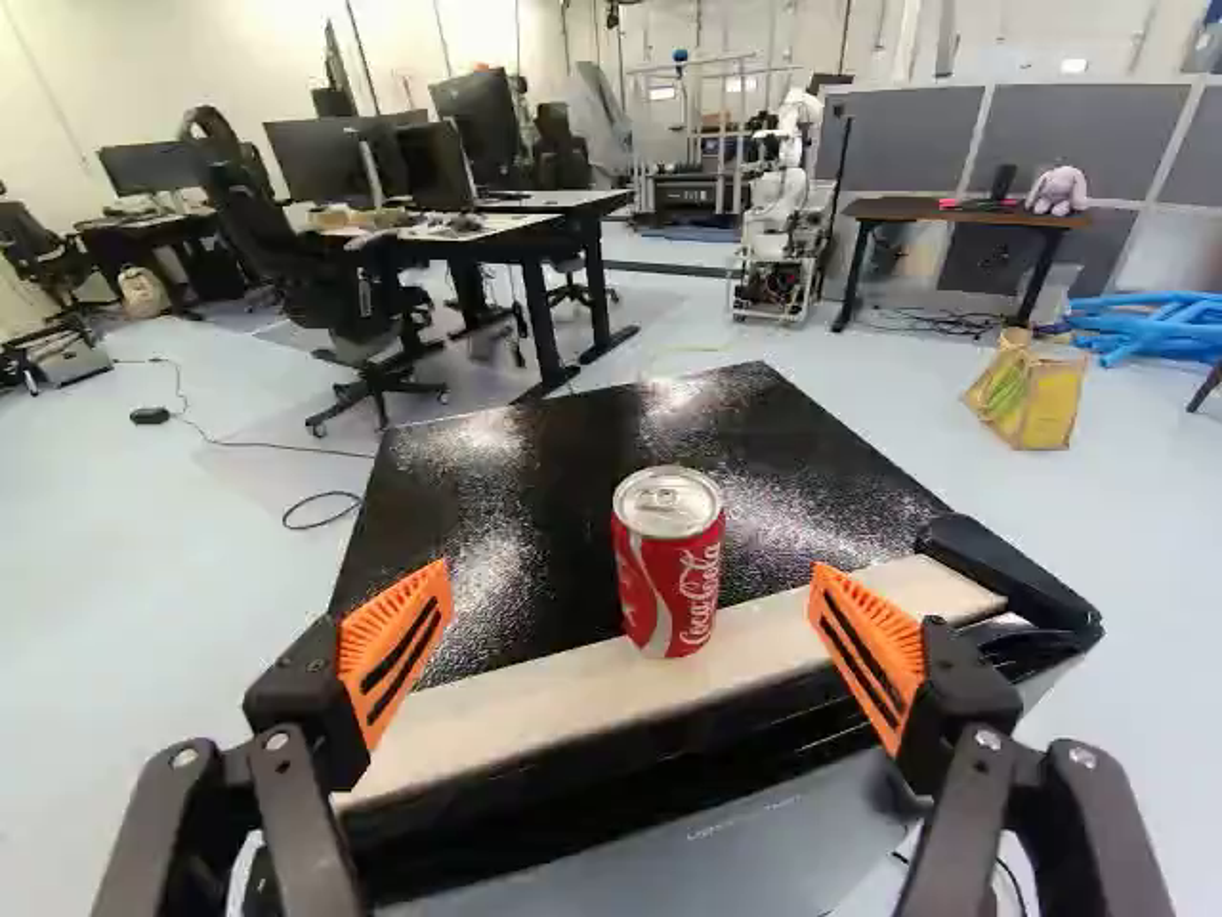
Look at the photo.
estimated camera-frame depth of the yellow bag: 1647 millimetres.
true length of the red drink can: 113 millimetres.
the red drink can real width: 54 millimetres.
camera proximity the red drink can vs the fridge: The red drink can.
